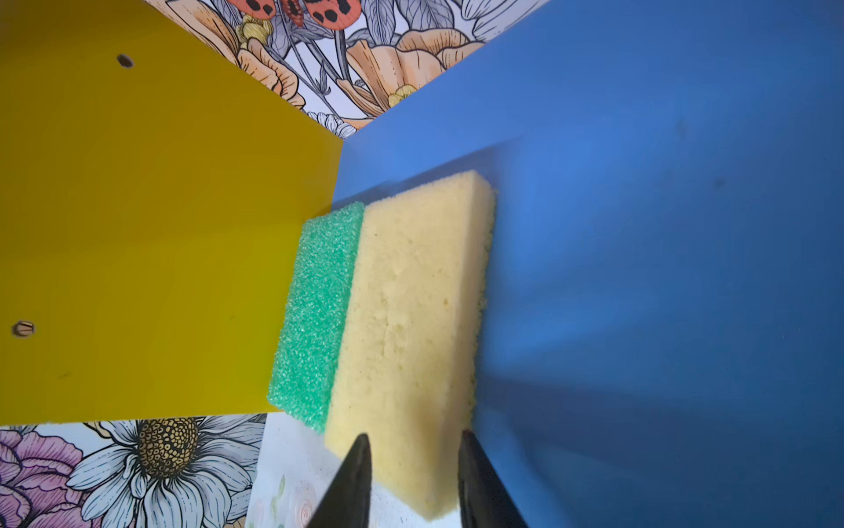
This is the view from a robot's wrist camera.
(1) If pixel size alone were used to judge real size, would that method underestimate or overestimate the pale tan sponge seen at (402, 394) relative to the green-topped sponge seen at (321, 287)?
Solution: Overestimate.
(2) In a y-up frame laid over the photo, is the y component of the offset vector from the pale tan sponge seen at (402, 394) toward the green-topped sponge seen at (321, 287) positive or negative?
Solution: Positive.
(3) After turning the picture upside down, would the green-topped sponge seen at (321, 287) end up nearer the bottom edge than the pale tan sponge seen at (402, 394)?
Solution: Yes.
